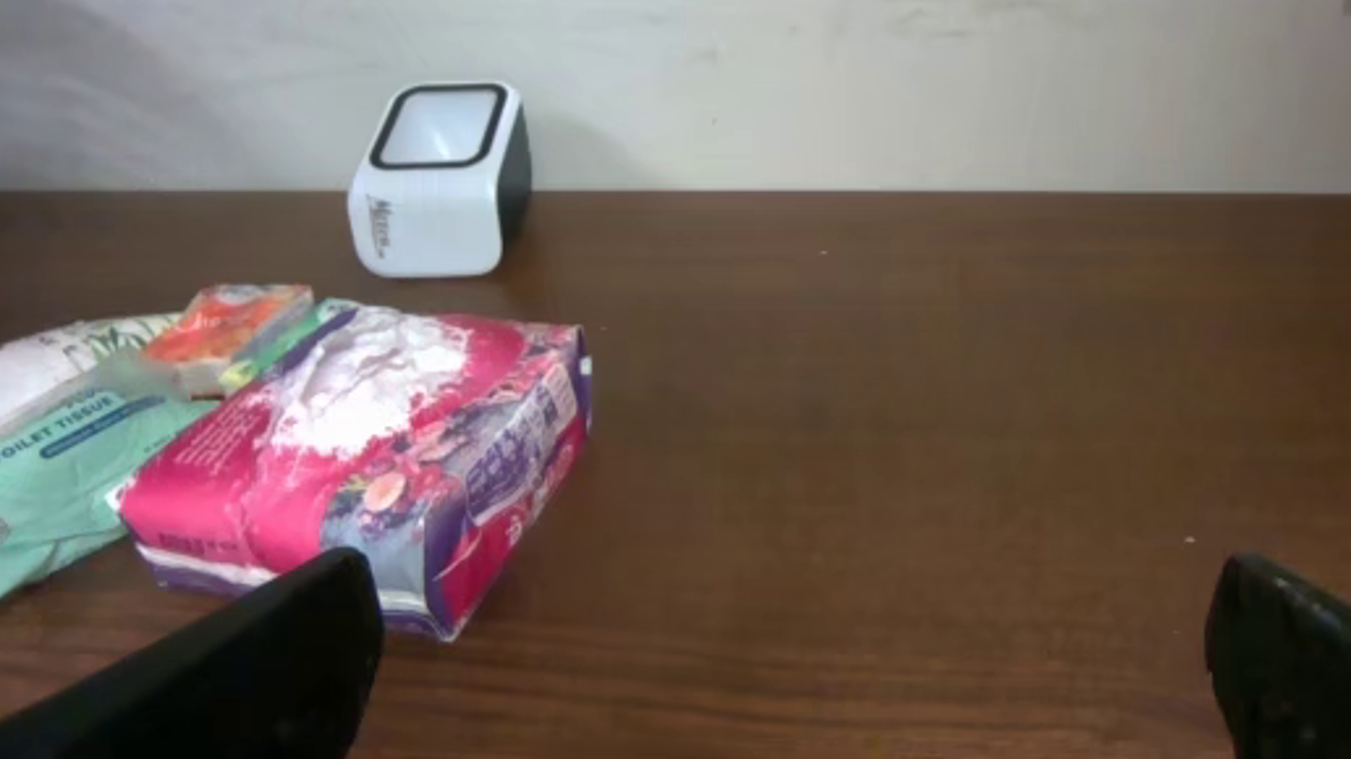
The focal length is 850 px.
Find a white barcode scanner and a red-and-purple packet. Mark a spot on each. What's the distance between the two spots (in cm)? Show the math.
White barcode scanner: pixel (443, 181), depth ≈ 50.2 cm
Red-and-purple packet: pixel (391, 448), depth ≈ 29.3 cm
Difference across the image ≈ 13.5 cm
Depth difference = 50.2 - 29.3 = 20.9 cm
Total distance = √(difference across the image² + depth difference²) = √(13.5² + 20.9²) = 24.9 cm
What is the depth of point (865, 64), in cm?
58.7
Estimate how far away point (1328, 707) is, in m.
0.07
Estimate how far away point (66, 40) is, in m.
0.61
